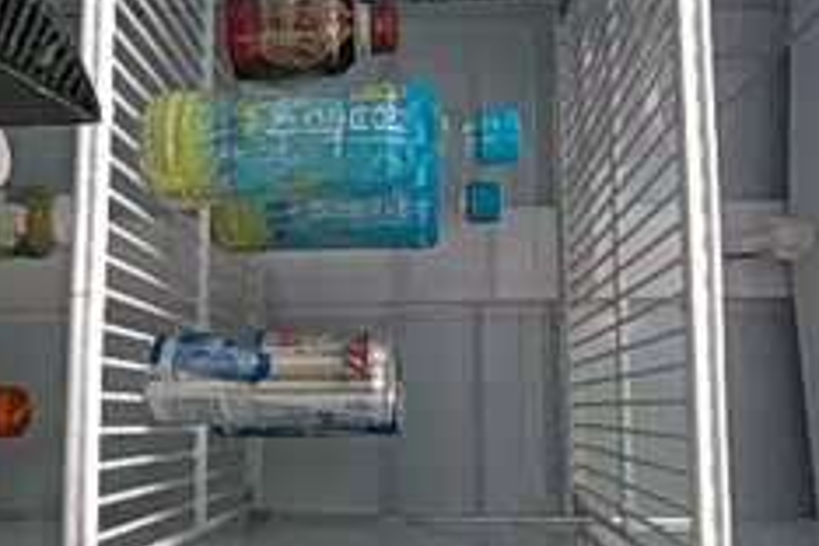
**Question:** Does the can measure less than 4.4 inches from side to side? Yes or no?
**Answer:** yes

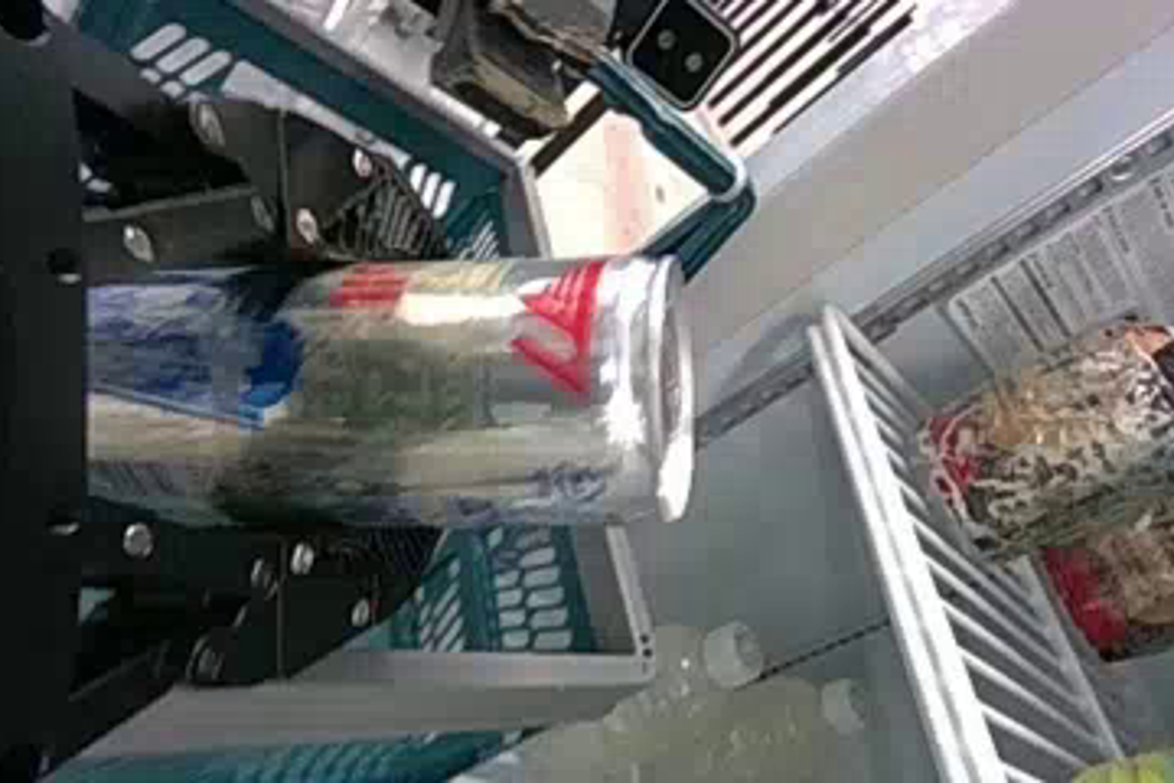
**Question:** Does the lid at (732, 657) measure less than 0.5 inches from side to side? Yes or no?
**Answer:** no

